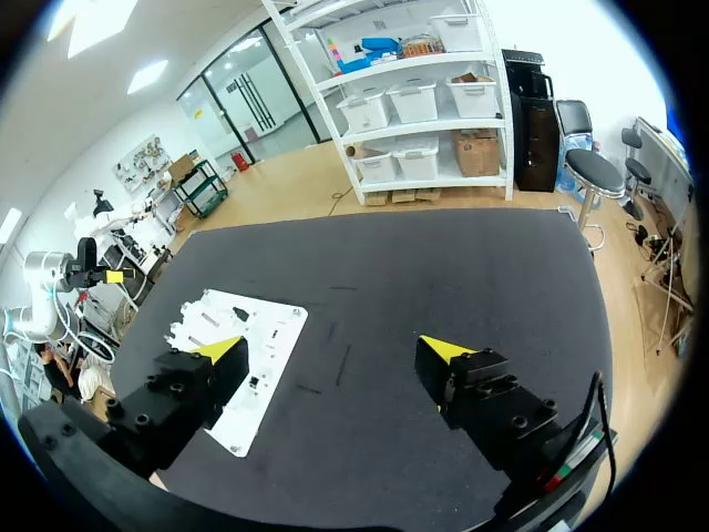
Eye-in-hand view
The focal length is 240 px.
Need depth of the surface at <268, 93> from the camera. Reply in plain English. Estimated at 2.51 meters.
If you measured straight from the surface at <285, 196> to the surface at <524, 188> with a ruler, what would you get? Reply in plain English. ~2.05 meters
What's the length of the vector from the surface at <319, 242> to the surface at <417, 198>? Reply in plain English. That's roughly 1.22 meters.
